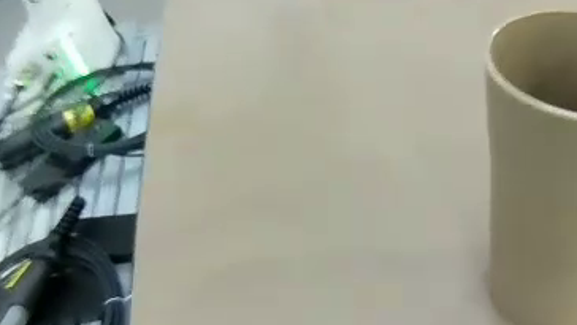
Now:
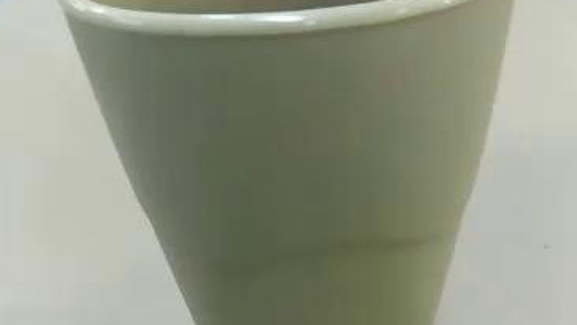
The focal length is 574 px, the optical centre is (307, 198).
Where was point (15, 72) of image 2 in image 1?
[225, 68]
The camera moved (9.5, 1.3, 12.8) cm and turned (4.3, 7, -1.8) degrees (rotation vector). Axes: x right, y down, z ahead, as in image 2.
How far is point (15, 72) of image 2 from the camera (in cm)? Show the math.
In image 1: (225, 68)
Lens distortion: too large to triangulate
Depth by eye ≈ 42.2 cm
